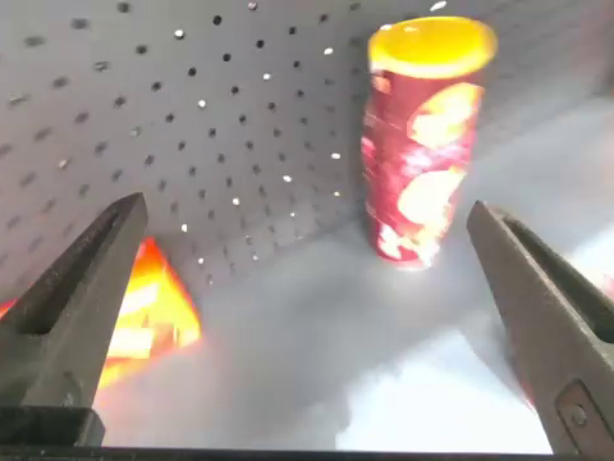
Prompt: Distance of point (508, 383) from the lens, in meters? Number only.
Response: 0.340

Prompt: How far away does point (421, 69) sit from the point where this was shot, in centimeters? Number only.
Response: 26.8

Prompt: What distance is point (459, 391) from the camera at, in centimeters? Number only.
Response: 33.8

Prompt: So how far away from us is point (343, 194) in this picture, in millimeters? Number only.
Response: 428

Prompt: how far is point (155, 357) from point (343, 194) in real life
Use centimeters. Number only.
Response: 23.9

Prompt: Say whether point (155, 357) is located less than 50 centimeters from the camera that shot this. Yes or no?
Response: Yes.

